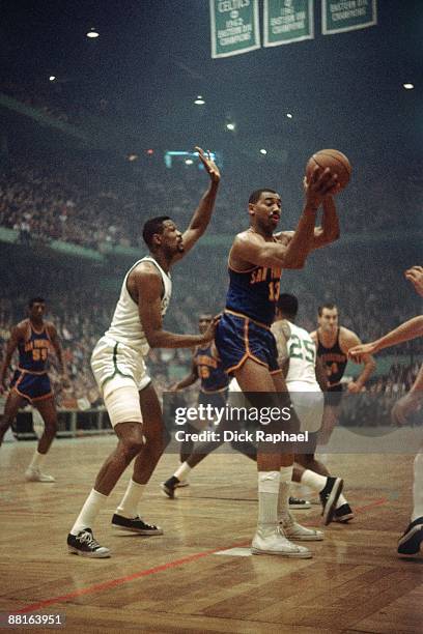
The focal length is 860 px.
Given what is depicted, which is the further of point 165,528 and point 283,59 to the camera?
point 283,59

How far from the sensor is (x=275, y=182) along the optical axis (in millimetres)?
24562

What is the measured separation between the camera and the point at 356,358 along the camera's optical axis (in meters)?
4.79

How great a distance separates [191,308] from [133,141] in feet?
17.1

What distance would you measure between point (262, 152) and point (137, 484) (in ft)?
65.9

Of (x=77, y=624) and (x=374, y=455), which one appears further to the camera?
(x=374, y=455)

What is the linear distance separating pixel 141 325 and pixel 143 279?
0.30 m

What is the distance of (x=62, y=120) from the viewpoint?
2364cm

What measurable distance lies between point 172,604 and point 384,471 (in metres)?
6.61

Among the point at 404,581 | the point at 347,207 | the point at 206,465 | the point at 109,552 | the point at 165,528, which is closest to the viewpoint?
the point at 404,581

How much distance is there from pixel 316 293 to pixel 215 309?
3002 millimetres

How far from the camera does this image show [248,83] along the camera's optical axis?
21656 mm

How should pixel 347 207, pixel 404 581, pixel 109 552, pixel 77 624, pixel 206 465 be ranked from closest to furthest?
pixel 77 624, pixel 404 581, pixel 109 552, pixel 206 465, pixel 347 207

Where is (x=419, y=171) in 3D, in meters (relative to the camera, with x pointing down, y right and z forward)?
(-4.15, 5.92, 24.36)

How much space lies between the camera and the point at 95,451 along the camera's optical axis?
13391mm

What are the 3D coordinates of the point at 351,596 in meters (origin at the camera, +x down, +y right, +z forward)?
(1.10, 0.55, 3.38)

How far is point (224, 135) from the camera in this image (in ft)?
79.5

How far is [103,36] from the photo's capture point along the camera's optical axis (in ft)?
61.3

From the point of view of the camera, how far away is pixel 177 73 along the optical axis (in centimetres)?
2059

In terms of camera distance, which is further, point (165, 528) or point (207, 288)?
point (207, 288)

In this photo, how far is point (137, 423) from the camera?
15.2 feet

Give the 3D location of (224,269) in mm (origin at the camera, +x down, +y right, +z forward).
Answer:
(-1411, 388, 25578)

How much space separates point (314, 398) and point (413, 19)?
1311 centimetres
